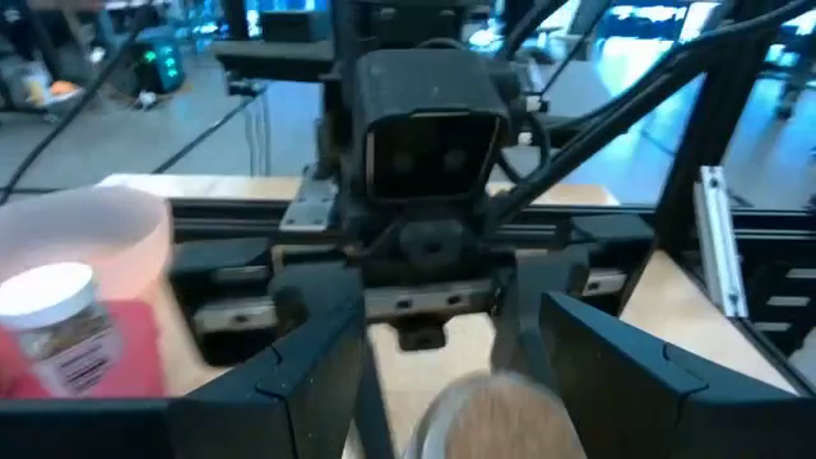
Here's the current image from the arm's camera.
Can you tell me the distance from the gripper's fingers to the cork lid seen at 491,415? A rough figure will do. 3cm
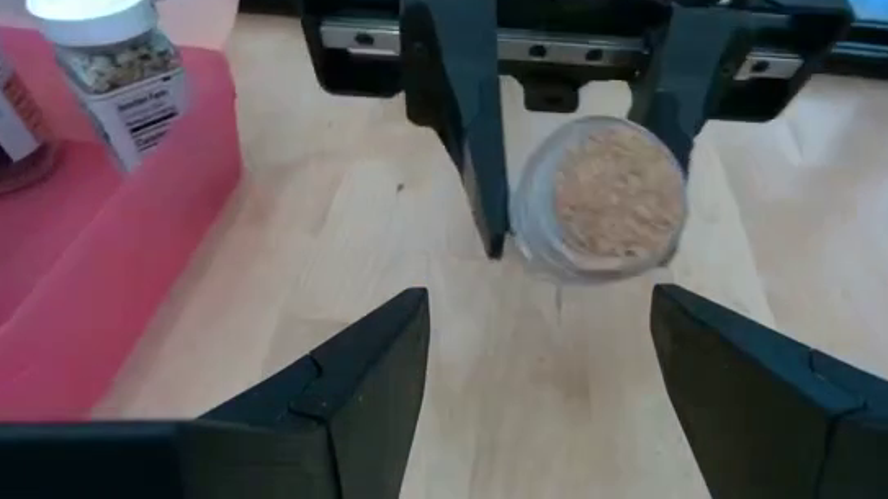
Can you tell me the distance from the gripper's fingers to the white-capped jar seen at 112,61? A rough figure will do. 22cm
